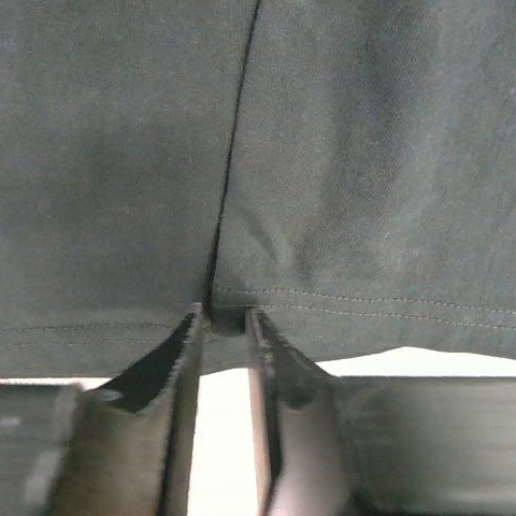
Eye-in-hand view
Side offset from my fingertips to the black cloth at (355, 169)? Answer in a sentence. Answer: Measured left/right from the fingertips, the black cloth sits 1.6 in to the right.
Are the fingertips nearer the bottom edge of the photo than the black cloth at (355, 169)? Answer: Yes.
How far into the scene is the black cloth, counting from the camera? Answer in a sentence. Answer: The distance from the camera to the black cloth comes out to 5.2 in.
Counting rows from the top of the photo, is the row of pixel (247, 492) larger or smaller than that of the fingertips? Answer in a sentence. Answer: The row number is larger for pixel (247, 492).
